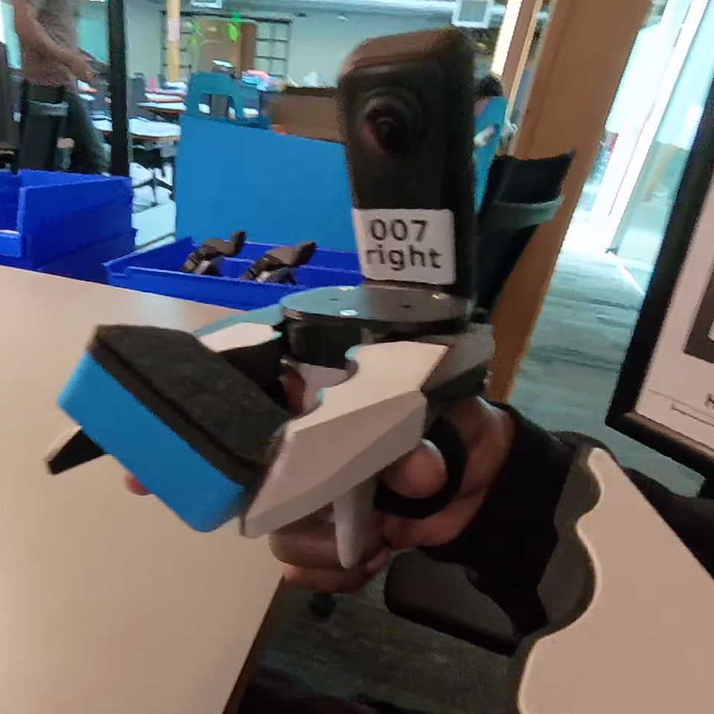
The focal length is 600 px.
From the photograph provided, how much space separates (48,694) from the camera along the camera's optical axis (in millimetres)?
185

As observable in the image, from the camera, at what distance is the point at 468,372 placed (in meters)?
0.18

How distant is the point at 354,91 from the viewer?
22.8cm

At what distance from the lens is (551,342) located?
11.778 feet

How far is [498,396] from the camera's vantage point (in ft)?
5.73

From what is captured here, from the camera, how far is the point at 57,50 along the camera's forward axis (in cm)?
229.7

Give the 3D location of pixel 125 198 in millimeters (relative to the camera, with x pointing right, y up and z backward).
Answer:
(-362, 237, -943)

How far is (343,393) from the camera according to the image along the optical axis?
15.8 cm

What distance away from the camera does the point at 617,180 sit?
577.1cm

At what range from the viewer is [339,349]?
22.5cm
